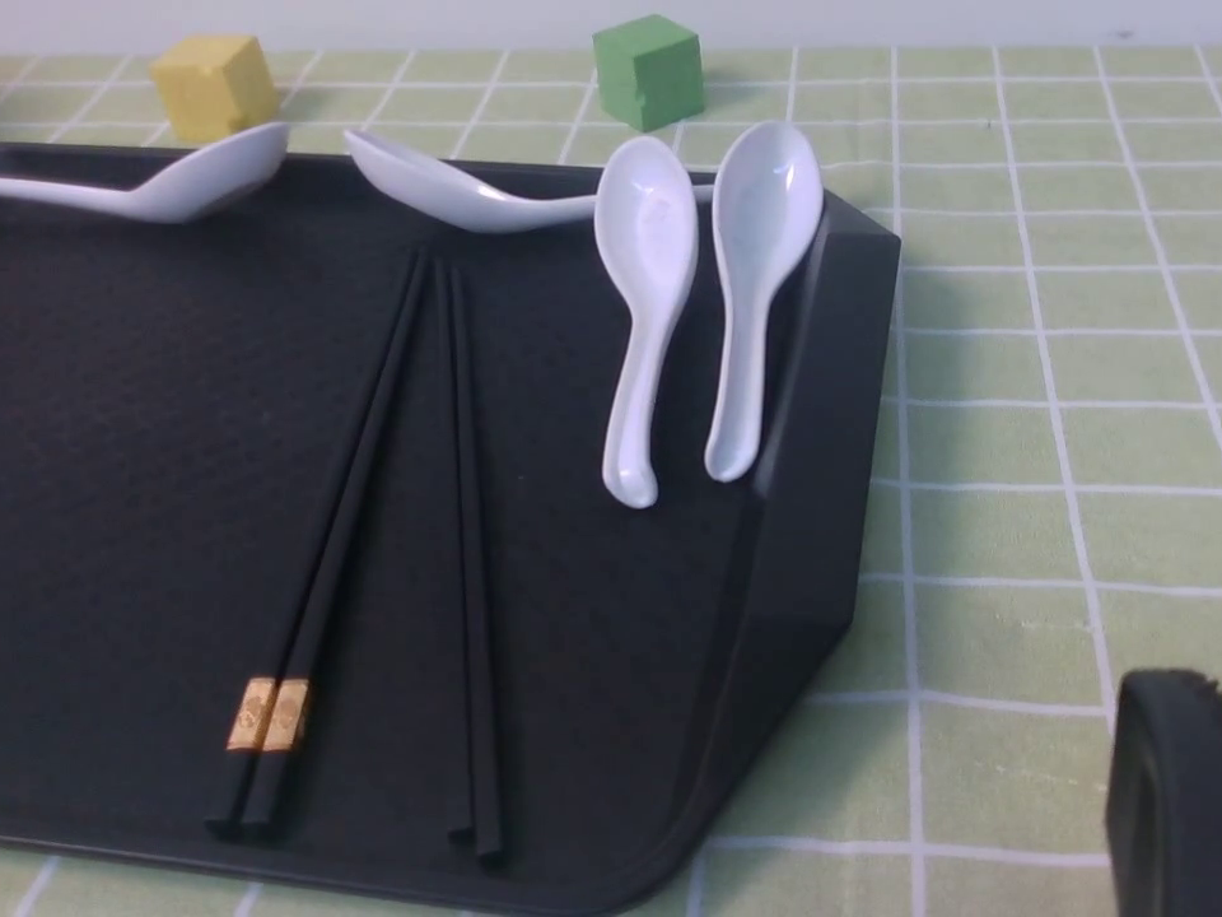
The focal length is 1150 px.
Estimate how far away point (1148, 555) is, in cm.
31.6
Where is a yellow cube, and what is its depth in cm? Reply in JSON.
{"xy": [211, 74], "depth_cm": 51.0}
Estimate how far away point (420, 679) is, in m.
0.293
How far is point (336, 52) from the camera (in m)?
0.607
